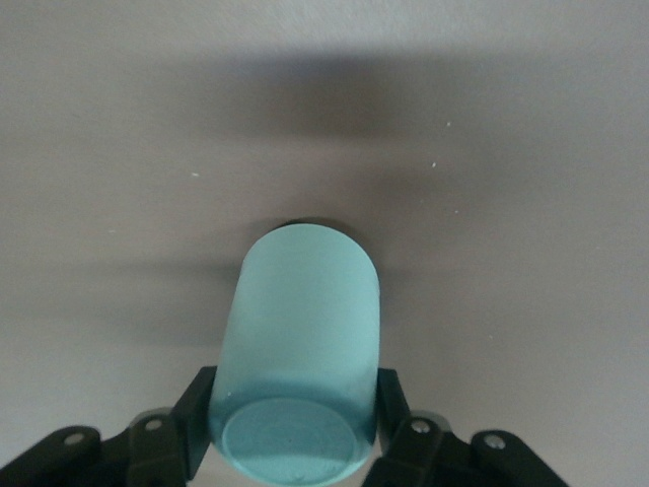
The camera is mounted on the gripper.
Question: Check the photo: how much farther is the surface at column 341, row 260 than the cup at column 300, row 335?
Answer: It's 3.8 centimetres deeper.

Question: I want the one farther from the camera, the surface at column 525, row 78 or the surface at column 613, row 293.
Answer: I'd go with the surface at column 613, row 293.

Question: Compute the depth of the surface at column 51, row 340 in camera coordinates.
Answer: Close to 24.5 centimetres.

Question: In terms of depth, which comes first from the camera: the surface at column 604, row 427 or the surface at column 627, row 39?
Answer: The surface at column 627, row 39 is the nearer one.

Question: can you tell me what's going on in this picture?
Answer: a light teal cup is lying between the two black fingers of a gripper, over a plain grey surface with soft shadows.

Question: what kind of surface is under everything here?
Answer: it's a plain, smooth greyish surface with a few tiny white specks on it.

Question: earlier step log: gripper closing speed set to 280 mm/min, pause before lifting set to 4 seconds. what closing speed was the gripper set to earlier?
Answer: the gripper closing speed was set to 280 mm/min.

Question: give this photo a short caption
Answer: pale teal cup between black gripper fingers

